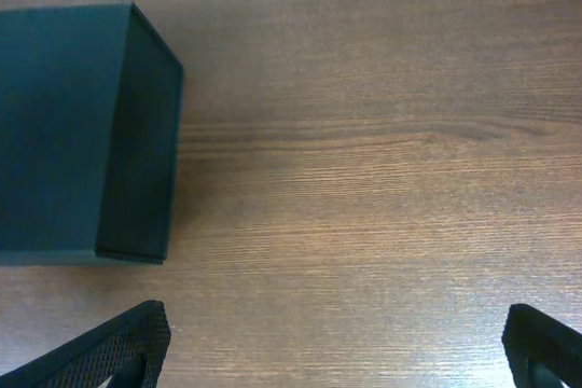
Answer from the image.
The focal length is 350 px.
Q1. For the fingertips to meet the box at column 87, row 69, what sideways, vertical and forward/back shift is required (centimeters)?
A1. 17.2 centimeters left, 4.9 centimeters up and 18.0 centimeters forward

